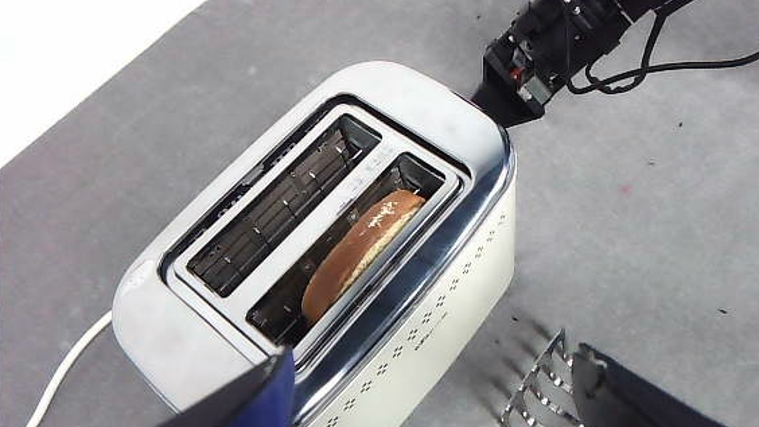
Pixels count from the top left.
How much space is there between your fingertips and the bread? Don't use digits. twenty-three centimetres
